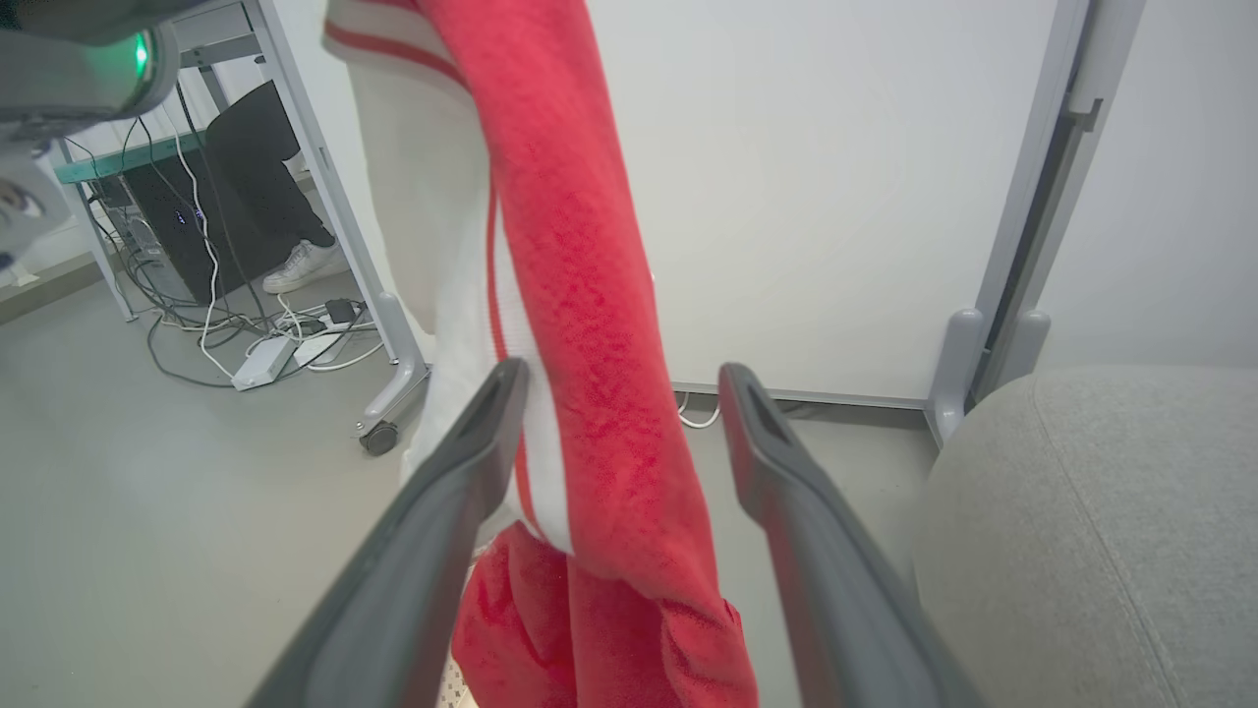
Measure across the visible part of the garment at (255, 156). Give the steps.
Actual size ~ 40.4 cm
Endpoints: (235, 102), (285, 233)
Size in pixels = sqrt((285 - 235)**2 + (233 - 102)**2) = 140 px
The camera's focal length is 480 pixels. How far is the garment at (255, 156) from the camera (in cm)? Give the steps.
Distance = focal length * actual size / size in pixels = 480 * 40.4 / 140 = 138.5 cm
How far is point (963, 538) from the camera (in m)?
0.374
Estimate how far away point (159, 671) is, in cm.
58.2
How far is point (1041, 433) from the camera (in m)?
0.341
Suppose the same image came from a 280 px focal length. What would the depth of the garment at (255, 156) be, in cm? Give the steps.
Distance = focal length * actual size / size in pixels = 280 * 40.4 / 140 = 80.8 cm
